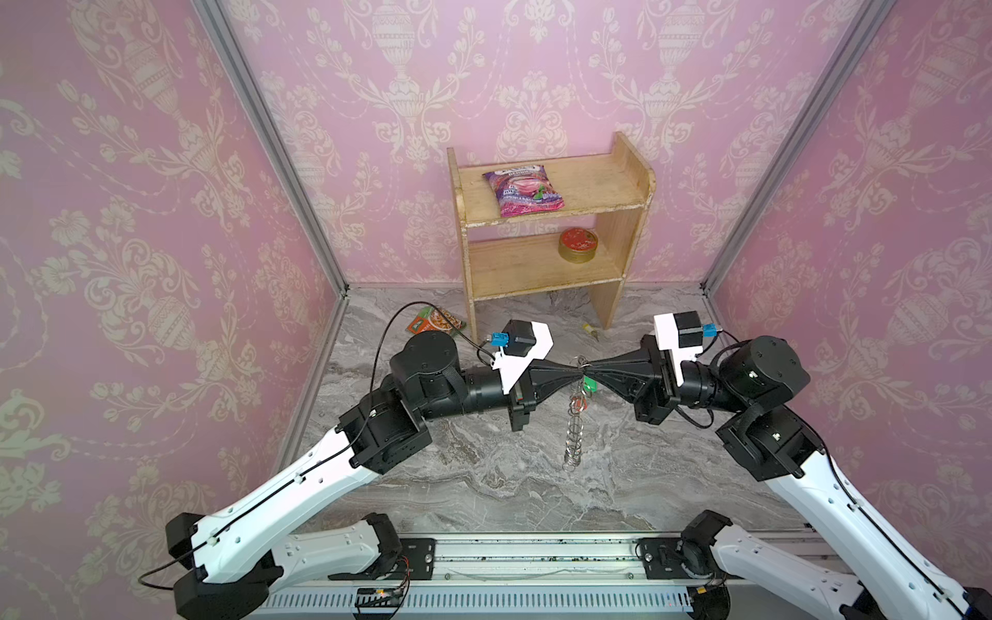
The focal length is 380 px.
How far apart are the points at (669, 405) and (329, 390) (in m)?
0.851
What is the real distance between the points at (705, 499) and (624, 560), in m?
0.222
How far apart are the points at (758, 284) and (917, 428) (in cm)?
49.0
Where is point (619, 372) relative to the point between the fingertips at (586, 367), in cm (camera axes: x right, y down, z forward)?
3.8, 0.4, -1.7
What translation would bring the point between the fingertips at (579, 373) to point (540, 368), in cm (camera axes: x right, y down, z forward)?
-5.4, -1.0, -2.4
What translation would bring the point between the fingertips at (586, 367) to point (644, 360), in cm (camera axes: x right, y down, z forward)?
6.8, -1.1, -1.9
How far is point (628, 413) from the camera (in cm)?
94.9
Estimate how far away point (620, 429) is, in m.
0.924
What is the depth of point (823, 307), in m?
0.829
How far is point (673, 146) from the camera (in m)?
0.927
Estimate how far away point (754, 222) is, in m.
1.052
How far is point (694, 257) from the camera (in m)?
1.187
